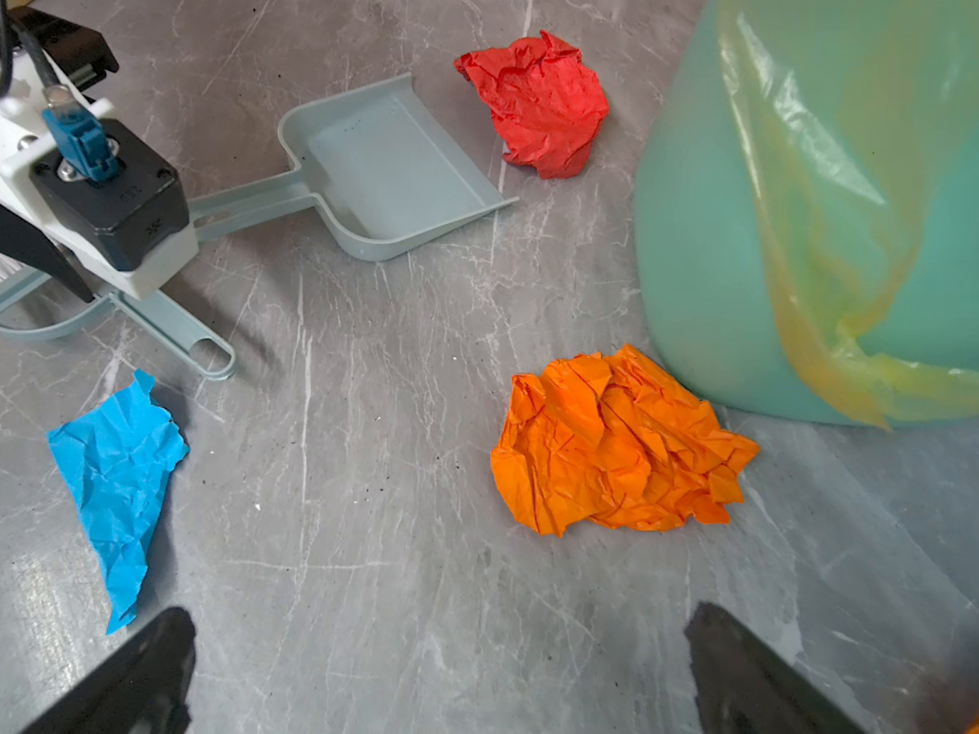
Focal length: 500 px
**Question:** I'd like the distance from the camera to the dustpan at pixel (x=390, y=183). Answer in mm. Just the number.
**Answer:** 331

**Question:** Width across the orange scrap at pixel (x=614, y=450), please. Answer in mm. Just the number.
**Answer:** 114

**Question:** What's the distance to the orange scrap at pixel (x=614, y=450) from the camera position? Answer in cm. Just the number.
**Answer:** 24.5

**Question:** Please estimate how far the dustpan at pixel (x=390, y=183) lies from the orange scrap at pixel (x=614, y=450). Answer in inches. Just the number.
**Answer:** 8.1

